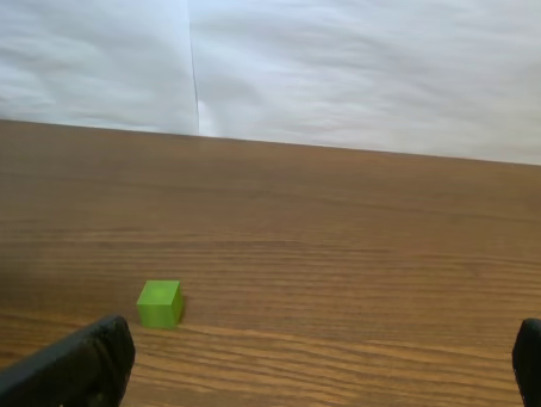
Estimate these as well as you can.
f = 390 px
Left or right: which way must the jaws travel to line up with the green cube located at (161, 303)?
Left
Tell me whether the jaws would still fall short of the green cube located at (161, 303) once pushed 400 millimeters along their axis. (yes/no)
No
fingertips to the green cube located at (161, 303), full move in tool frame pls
126 millimeters left, 125 millimeters down, 157 millimeters forward
